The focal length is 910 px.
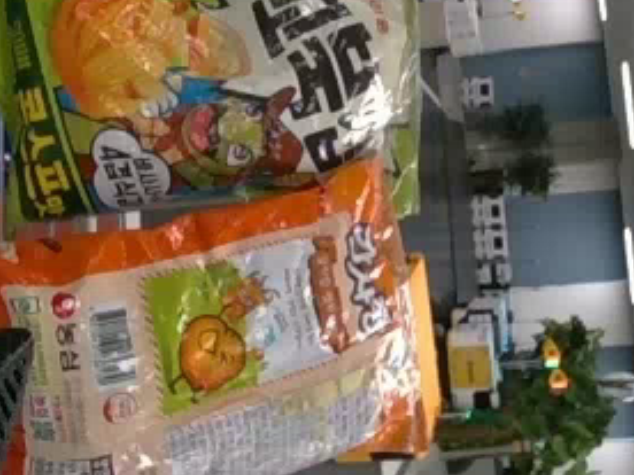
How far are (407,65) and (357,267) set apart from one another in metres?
0.114

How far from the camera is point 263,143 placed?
0.456 m

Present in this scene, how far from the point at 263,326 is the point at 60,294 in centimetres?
9.6

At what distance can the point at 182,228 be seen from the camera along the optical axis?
17.07 inches

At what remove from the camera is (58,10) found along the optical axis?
0.422 meters

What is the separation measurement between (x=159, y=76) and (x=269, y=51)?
0.057 m

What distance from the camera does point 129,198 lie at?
1.509 feet

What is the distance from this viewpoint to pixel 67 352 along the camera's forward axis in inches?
16.13

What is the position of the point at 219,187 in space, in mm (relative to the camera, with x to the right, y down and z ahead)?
(-49, -27, 469)

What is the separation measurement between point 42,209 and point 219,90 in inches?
4.09

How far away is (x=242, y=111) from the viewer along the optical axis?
0.449 metres

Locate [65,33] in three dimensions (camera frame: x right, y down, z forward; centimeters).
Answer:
(-11.7, -9.6, 42.3)

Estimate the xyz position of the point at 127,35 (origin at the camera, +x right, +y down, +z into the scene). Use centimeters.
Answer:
(-9.0, -9.7, 43.0)

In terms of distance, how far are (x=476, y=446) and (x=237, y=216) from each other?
7.542 meters

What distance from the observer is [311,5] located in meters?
0.462

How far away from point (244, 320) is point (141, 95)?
11.8cm

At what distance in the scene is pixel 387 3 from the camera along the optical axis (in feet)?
1.555

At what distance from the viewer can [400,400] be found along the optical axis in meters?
0.513
